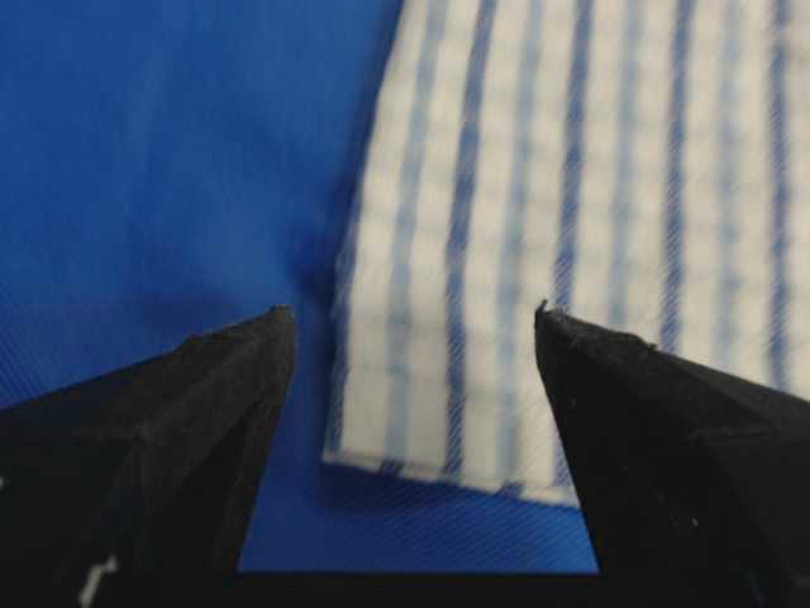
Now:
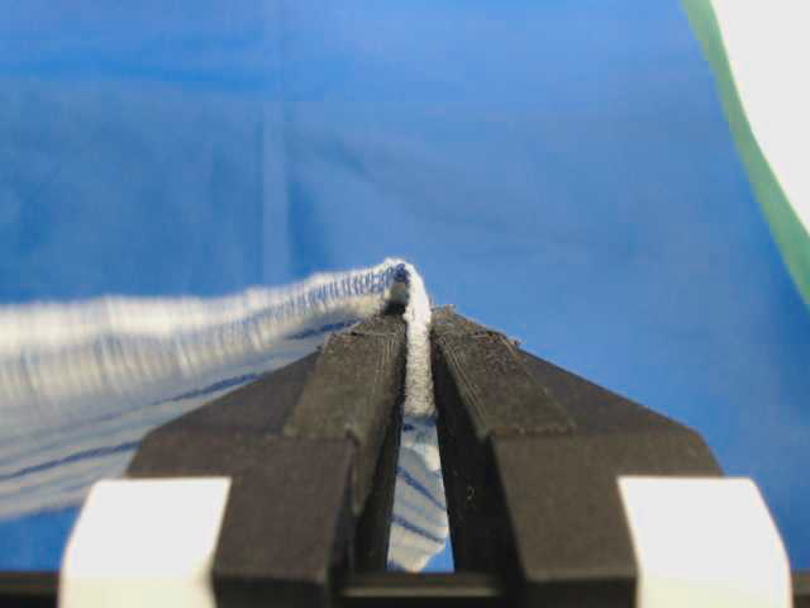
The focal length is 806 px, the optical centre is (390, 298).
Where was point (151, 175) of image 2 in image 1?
out of view
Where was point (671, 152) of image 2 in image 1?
out of view
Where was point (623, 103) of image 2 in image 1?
out of view
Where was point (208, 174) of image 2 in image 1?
out of view
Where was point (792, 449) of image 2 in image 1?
out of view
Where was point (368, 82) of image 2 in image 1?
out of view
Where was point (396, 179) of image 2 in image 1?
out of view
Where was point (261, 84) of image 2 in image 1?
out of view
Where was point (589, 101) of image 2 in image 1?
out of view
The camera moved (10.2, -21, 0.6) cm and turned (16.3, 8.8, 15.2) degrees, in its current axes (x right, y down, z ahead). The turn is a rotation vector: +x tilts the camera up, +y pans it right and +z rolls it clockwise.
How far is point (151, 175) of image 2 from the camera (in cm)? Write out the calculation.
In image 1: out of view, so can't triangulate
Depth: about 37.4 cm
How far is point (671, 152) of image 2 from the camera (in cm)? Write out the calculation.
In image 1: out of view, so can't triangulate
Depth: about 44.0 cm
